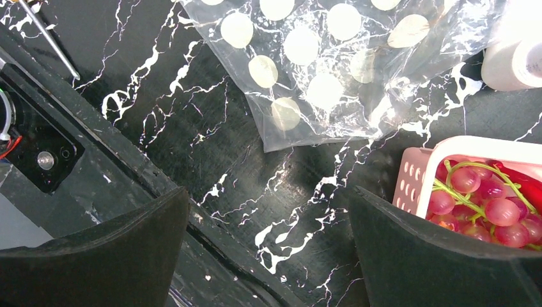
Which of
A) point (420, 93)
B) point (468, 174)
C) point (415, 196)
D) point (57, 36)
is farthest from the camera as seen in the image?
point (57, 36)

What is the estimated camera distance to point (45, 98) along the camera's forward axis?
0.296m

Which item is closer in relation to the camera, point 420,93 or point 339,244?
point 420,93

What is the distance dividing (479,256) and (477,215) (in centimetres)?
18.6

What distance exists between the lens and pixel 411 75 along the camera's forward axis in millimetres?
229

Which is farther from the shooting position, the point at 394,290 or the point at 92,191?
the point at 92,191

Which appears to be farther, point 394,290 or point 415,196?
point 415,196

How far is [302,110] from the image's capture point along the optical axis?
0.812 ft

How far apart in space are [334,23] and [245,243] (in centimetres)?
21.7

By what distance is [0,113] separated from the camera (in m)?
0.276

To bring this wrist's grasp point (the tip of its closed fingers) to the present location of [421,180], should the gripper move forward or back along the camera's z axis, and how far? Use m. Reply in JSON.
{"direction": "forward", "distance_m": 0.023}

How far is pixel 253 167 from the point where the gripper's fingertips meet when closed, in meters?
0.114

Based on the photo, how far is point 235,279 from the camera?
11.18 inches

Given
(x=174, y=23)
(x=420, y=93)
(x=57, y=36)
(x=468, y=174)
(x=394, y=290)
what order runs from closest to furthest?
(x=394, y=290) < (x=468, y=174) < (x=420, y=93) < (x=174, y=23) < (x=57, y=36)

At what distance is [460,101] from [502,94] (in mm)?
31

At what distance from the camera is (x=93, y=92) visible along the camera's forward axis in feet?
0.920

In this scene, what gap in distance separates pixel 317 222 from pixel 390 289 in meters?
0.163

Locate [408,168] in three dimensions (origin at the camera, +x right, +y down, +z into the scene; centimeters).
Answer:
(10.4, 0.9, 21.0)

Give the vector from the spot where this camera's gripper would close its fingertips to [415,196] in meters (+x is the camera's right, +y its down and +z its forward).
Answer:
(0.093, 0.006, 0.025)

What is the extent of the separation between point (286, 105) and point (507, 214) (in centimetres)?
17.9

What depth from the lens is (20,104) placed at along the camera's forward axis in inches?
11.42

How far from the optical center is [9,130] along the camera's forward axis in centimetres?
28.7

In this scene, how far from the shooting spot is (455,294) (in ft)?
0.206

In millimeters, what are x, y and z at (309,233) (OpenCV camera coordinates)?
(35, 73, 261)

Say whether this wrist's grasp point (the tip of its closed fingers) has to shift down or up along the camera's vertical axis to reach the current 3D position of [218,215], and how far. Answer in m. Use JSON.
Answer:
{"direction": "down", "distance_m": 0.040}

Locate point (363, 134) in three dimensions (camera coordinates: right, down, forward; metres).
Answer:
(0.081, -0.019, 0.241)
